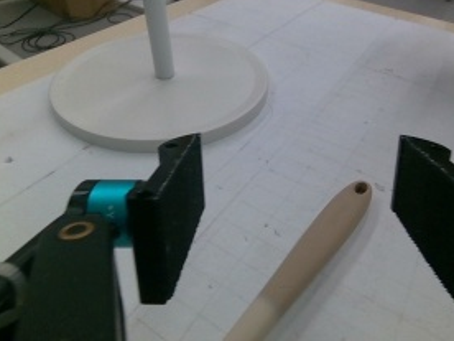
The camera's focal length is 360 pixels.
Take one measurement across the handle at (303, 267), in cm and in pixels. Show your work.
True size ≈ 1.8 cm
Endpoints: (288, 255), (314, 275)
Apparent size = √((314 − 288)² + (275 − 255)²) = 33 px
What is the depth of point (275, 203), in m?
0.26
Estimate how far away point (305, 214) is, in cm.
24.9
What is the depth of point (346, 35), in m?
0.50
